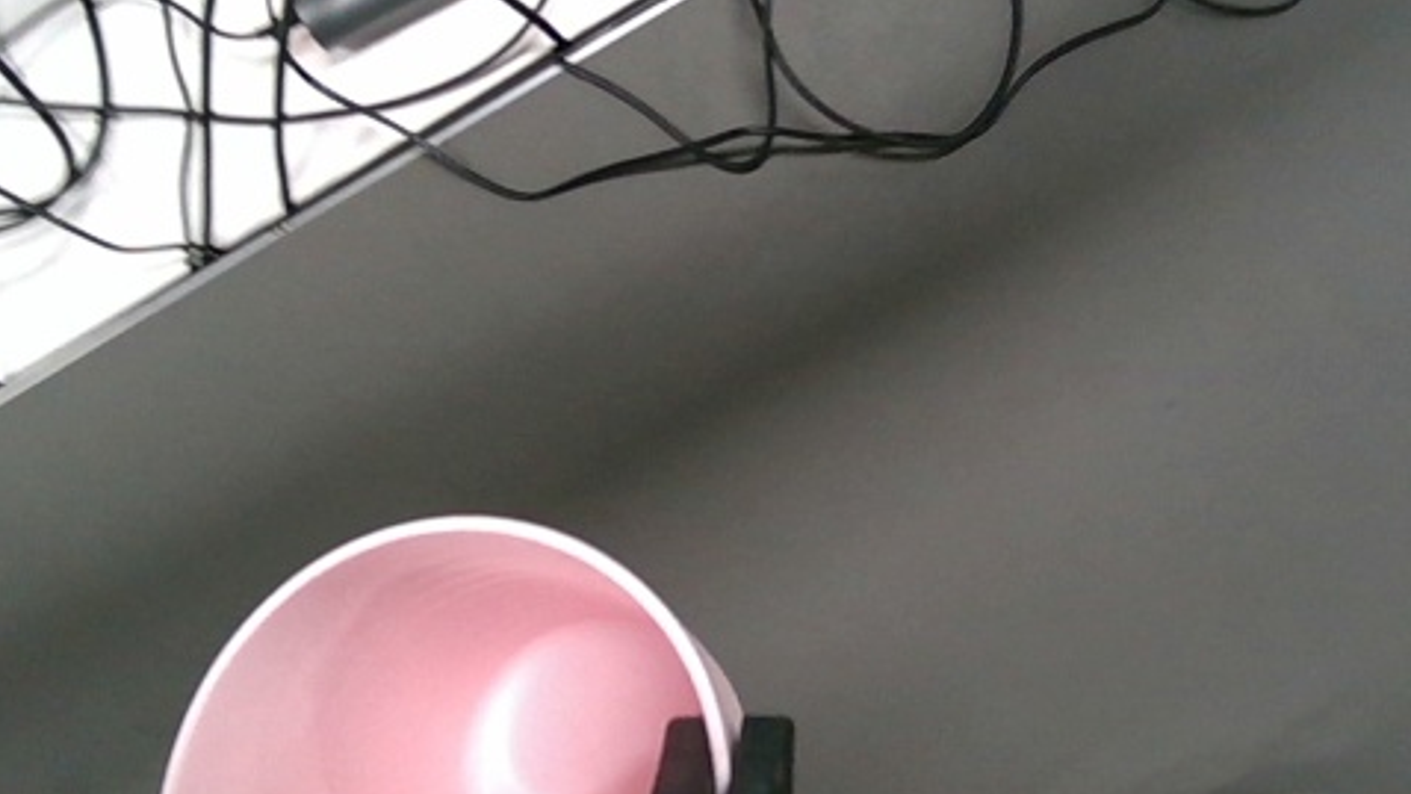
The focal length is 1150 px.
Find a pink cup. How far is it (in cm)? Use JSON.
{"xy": [450, 703], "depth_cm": 19.9}
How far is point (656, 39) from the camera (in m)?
0.568
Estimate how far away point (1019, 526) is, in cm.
56.0
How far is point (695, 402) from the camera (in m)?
0.561
